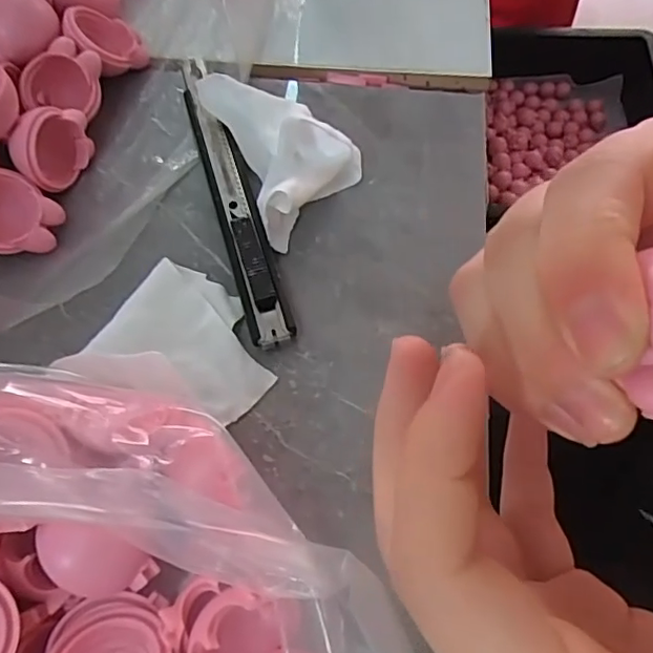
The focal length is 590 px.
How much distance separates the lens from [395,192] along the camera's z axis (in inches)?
8.98

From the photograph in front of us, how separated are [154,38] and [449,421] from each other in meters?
0.233

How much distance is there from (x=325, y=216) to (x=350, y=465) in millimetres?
94

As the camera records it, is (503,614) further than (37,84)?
No

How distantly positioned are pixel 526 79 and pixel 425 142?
3.304 ft

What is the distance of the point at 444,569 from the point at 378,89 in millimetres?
209

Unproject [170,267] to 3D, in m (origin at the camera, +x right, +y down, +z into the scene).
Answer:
(-0.054, -0.020, 0.202)

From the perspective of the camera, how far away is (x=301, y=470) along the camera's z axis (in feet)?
0.603

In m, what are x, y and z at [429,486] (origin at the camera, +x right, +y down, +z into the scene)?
(0.018, 0.028, 0.102)

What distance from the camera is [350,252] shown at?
21.6cm

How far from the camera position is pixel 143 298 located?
199 millimetres

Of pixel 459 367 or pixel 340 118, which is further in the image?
pixel 340 118

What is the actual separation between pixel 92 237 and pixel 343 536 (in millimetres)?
140

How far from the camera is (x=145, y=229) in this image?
220 millimetres

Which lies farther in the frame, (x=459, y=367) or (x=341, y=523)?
(x=341, y=523)

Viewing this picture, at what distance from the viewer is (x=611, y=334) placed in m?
0.098

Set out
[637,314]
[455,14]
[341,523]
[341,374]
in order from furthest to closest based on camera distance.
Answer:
[455,14] → [341,374] → [341,523] → [637,314]

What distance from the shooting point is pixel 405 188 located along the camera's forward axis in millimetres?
229

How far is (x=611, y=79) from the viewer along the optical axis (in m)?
1.047

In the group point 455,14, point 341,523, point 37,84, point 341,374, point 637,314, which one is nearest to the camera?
point 637,314

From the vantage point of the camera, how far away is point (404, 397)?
13.1 cm

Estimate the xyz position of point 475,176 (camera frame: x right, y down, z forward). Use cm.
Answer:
(5.8, -5.9, 23.0)
